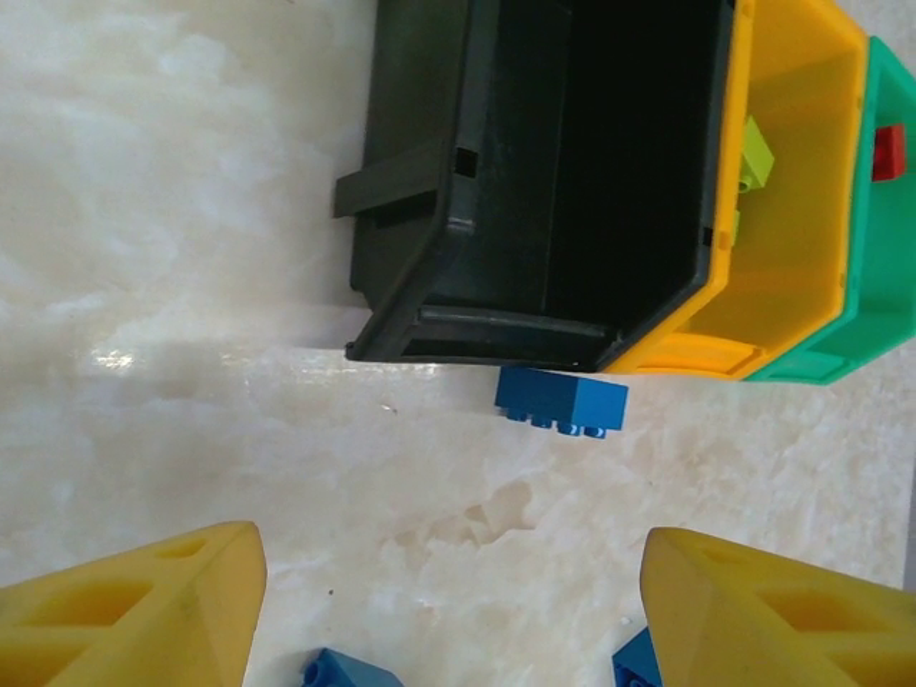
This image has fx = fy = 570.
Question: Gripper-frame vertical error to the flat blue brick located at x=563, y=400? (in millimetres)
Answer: 46 mm down

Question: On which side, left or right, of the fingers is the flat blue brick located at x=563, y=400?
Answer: right

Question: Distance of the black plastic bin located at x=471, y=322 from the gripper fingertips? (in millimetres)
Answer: 109 mm

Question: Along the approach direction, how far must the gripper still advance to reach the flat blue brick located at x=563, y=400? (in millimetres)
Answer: 125 mm

